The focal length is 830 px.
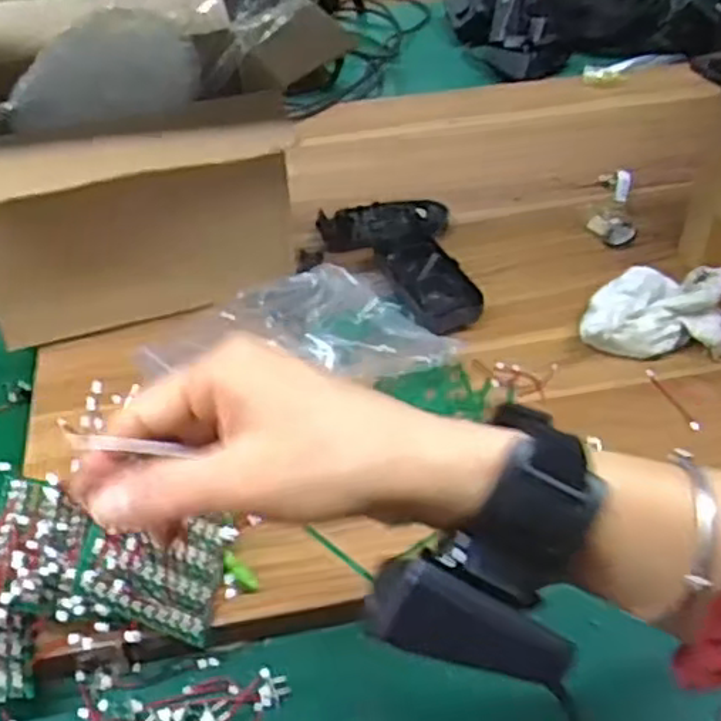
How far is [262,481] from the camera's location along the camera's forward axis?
269mm

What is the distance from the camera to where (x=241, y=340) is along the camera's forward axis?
11.43 inches

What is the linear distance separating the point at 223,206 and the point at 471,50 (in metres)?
0.552

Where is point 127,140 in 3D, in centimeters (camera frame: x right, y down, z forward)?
(-15.0, -14.2, 53.3)

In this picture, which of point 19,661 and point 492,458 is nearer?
point 492,458

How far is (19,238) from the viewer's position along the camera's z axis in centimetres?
57.5

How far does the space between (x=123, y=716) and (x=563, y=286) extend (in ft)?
1.436

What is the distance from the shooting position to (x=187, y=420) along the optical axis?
0.960ft

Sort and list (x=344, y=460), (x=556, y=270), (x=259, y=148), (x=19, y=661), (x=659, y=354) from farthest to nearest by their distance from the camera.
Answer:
(x=556, y=270)
(x=659, y=354)
(x=259, y=148)
(x=19, y=661)
(x=344, y=460)

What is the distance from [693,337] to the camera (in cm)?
59.8

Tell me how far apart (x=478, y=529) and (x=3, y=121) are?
431 millimetres

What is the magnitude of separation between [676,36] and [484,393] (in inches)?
24.07

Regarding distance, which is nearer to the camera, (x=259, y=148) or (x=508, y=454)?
(x=508, y=454)

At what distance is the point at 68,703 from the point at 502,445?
1.050 feet

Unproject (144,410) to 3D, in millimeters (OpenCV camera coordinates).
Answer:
(-76, 18, 293)

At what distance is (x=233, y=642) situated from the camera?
475mm

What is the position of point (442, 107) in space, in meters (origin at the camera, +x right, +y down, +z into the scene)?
(0.092, -0.282, 0.923)

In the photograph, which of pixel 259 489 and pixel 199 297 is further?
pixel 199 297

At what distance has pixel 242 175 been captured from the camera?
2.020ft

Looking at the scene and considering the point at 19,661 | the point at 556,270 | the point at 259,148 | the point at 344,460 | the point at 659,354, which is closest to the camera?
the point at 344,460

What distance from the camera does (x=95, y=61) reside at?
0.555 meters

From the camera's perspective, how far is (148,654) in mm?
474

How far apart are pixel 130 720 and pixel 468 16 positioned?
89.9cm
